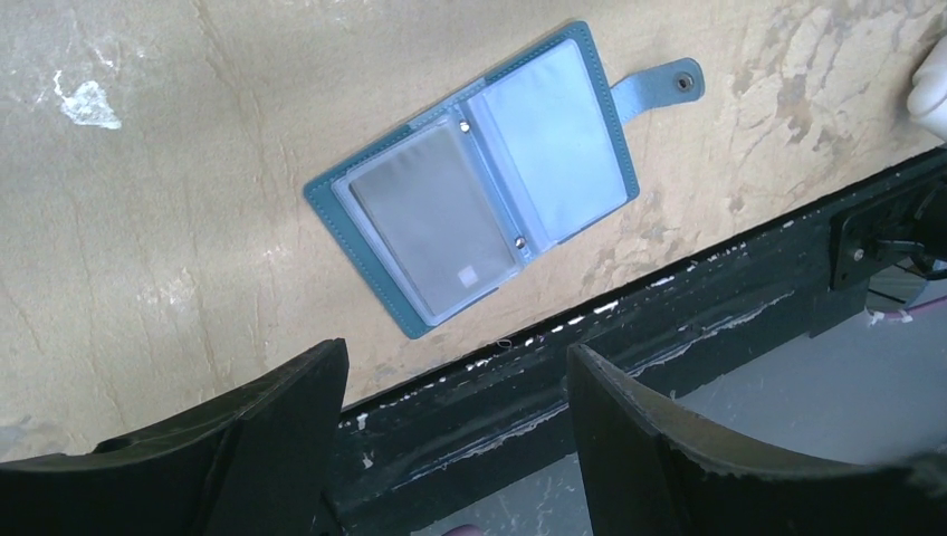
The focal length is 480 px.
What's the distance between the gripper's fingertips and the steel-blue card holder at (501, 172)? 12.1 centimeters
